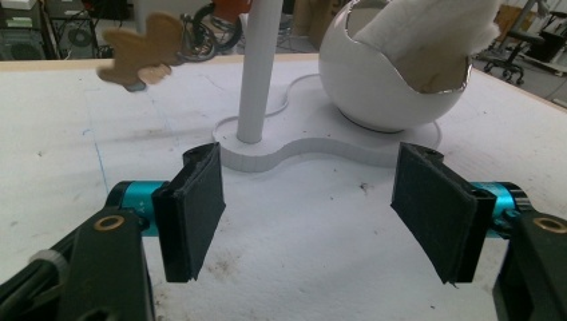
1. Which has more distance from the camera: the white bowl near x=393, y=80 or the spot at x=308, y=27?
the spot at x=308, y=27
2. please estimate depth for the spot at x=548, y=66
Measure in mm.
3253 millimetres
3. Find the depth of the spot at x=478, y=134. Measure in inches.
14.0 inches
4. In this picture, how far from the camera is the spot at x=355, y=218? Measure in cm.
20.4 centimetres
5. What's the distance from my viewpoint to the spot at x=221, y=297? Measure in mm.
144 millimetres
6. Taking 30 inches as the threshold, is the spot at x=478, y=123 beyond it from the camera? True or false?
false
